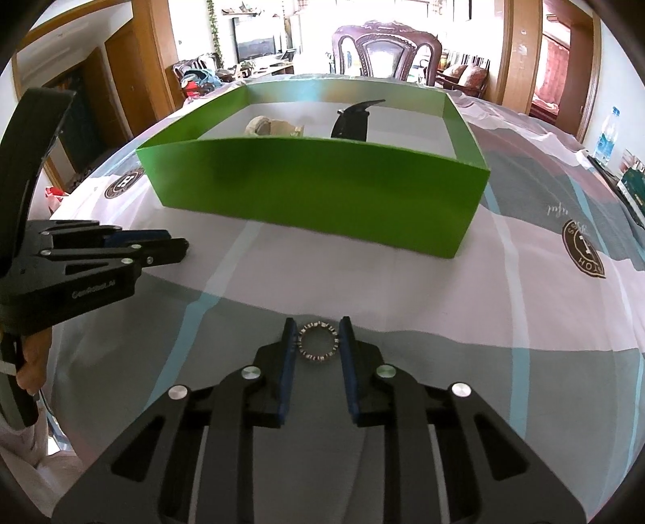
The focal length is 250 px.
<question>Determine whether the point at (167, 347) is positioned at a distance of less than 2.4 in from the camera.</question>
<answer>No.</answer>
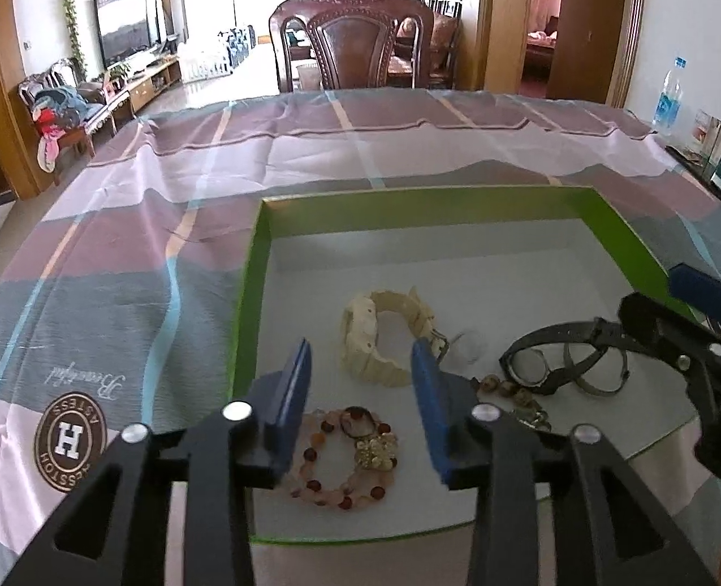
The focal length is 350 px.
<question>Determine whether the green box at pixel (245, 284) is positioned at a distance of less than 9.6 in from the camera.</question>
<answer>Yes.</answer>
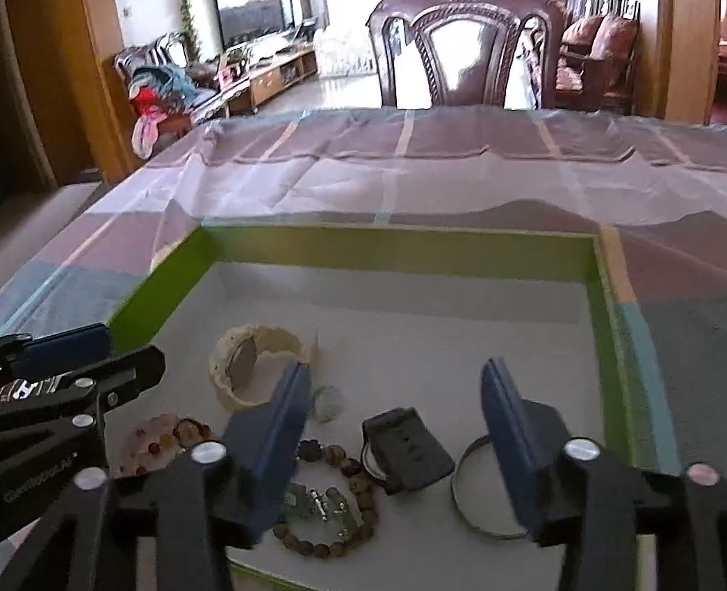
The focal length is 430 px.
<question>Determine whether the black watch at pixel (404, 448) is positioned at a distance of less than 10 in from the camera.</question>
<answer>Yes.</answer>
